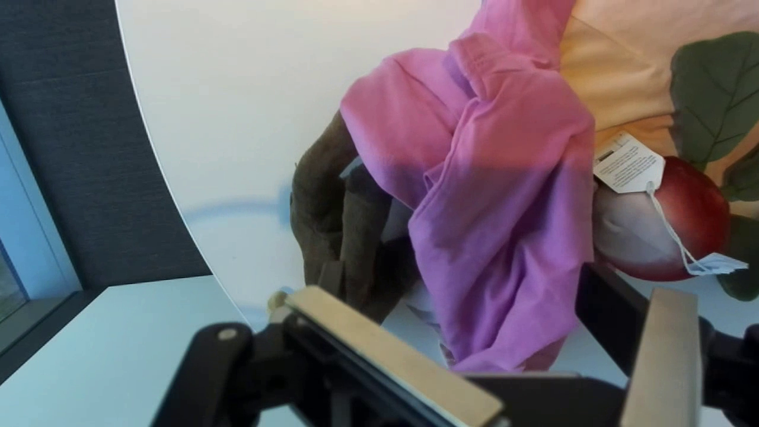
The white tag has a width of 0.043 metres.
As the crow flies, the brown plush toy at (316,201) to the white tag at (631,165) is 0.195 metres.
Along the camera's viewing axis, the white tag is 0.267 metres out.
